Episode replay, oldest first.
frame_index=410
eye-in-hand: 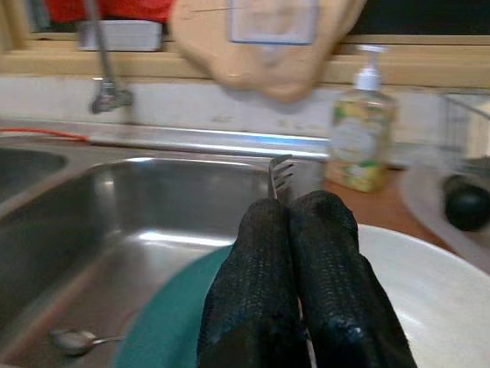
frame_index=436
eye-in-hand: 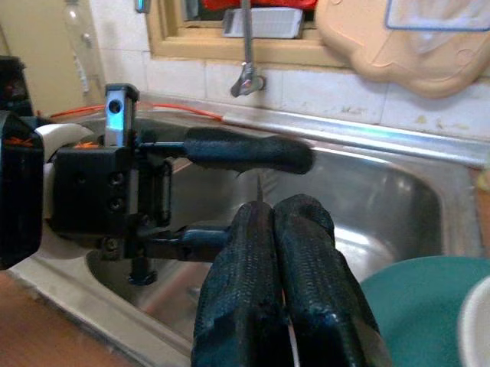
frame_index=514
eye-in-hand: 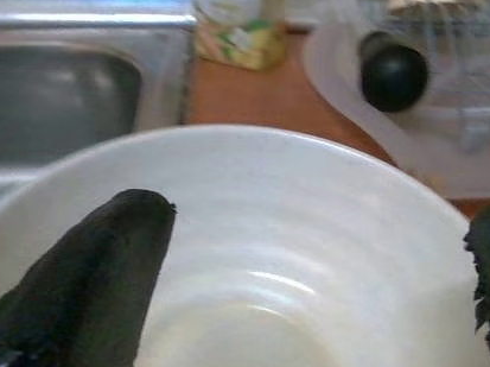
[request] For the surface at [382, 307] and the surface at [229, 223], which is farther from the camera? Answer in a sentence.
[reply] The more distant is the surface at [229, 223].
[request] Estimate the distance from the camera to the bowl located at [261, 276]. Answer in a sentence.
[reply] I'd say 19.0 centimetres.
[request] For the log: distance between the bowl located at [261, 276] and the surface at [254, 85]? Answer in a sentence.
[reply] They're about 22.9 centimetres apart.
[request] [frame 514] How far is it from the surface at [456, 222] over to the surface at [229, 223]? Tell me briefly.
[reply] 8.6 centimetres
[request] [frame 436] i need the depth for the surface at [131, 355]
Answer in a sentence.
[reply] Its depth is about 19.5 centimetres.
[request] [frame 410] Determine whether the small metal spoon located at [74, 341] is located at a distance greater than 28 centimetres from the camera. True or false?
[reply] True.
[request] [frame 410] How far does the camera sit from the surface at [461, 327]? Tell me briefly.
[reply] Looks like 18.4 centimetres.
